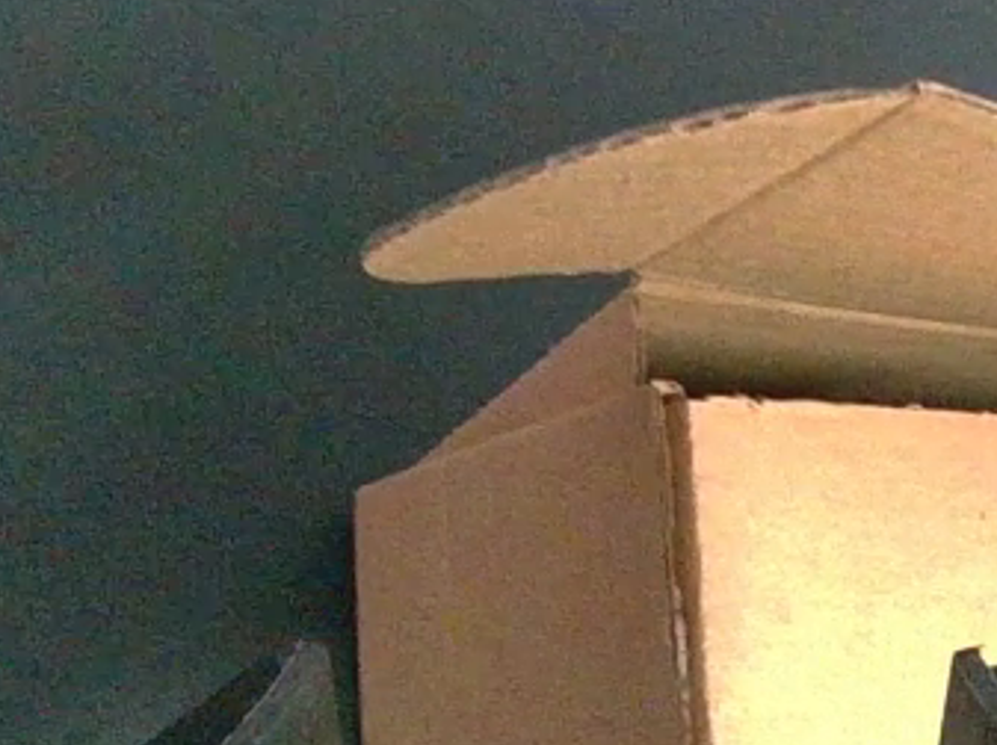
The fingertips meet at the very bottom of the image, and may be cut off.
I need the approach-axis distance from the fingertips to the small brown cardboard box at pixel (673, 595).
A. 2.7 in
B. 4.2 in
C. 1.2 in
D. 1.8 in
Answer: C
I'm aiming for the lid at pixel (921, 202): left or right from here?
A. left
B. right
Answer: B
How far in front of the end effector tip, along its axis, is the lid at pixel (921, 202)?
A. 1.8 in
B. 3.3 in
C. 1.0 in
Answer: A
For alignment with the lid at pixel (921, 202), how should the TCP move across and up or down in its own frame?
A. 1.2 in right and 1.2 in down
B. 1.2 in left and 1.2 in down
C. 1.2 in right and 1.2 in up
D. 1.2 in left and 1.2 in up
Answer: C
